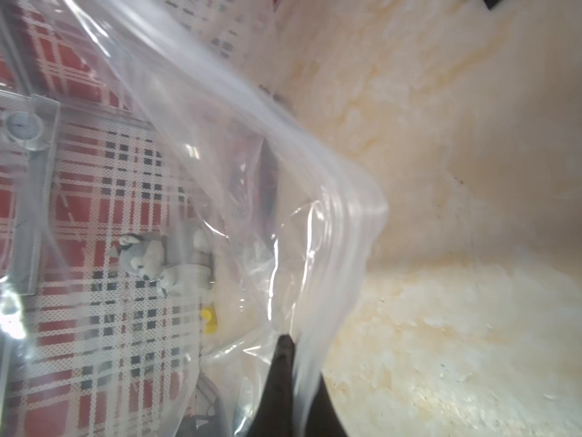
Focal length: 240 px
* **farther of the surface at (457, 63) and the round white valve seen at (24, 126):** The round white valve seen at (24, 126).
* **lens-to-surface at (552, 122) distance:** 14.9 centimeters.
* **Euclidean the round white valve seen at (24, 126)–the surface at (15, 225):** 22.9 centimeters.
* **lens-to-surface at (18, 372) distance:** 56.3 centimeters.
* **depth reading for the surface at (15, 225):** 60.0 centimeters.
